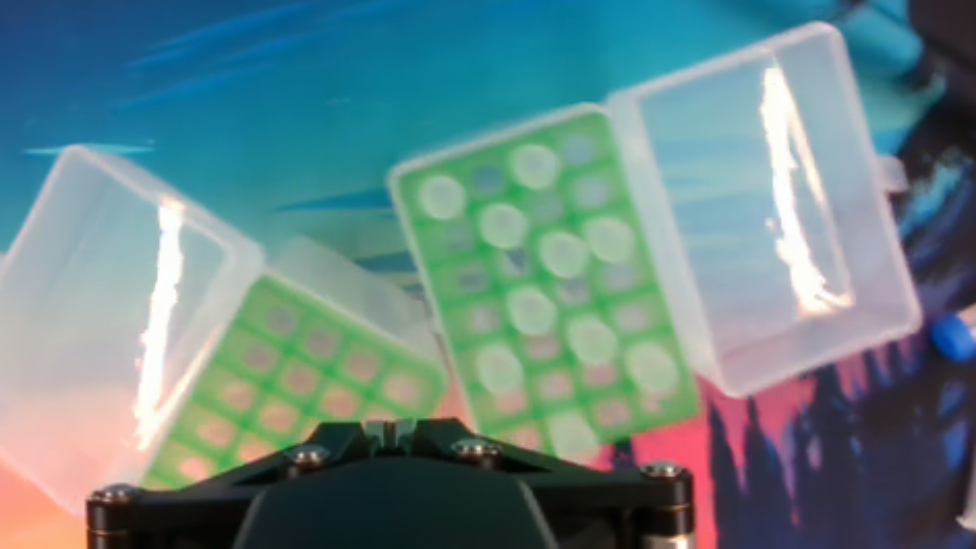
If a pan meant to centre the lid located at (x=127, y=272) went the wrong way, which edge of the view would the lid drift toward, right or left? Left
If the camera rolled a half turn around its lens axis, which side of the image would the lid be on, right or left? Right
